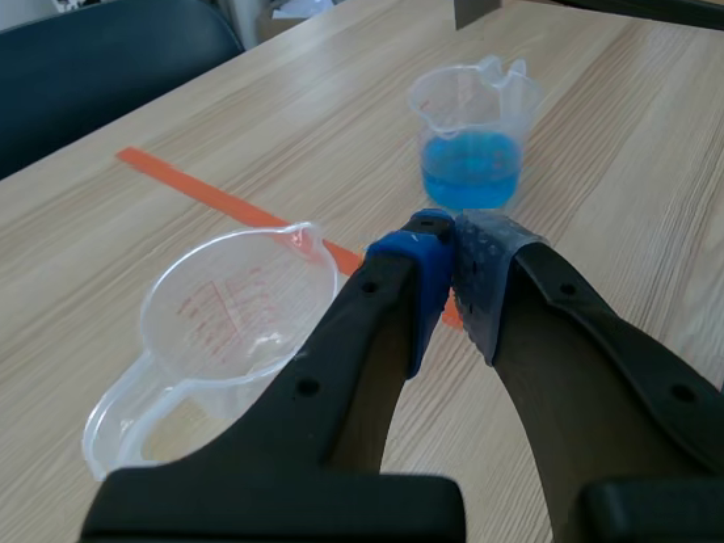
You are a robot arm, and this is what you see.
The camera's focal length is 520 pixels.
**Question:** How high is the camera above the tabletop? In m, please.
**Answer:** 0.268

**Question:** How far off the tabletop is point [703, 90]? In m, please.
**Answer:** 0.000

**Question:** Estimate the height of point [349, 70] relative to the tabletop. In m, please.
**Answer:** 0.000

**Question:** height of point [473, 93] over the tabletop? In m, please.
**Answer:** 0.069

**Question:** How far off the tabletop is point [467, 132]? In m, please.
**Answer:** 0.072

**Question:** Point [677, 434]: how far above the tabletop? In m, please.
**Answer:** 0.216

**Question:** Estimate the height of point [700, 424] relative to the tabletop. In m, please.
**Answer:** 0.215

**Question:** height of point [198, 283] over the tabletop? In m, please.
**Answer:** 0.073

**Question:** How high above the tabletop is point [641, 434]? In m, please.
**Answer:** 0.211

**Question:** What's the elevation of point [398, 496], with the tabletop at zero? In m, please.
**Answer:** 0.224

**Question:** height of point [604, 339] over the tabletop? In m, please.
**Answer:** 0.211

